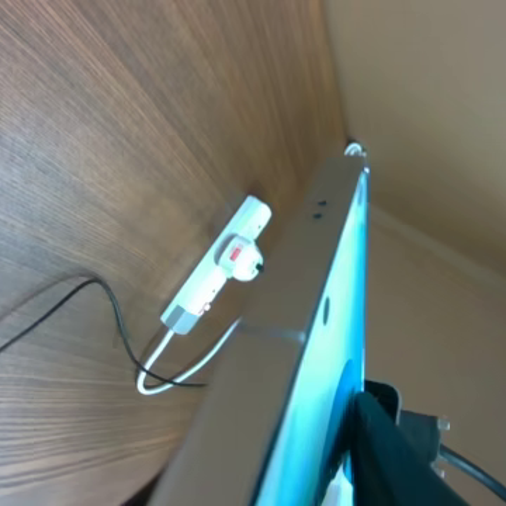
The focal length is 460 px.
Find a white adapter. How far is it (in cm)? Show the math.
Position in the image: (234, 257)
Edges: (179, 334), (270, 210)
Span in the image = √((270 − 179)² + (334 − 210)²) = 154 px
Physical span ≈ 20.4 cm
Distance from the camera = focal length × physical span / span in the image = 460 × 20.4 / 154 = 60.9 cm
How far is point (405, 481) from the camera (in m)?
0.06
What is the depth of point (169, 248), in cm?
51.7
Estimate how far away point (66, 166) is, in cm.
34.7
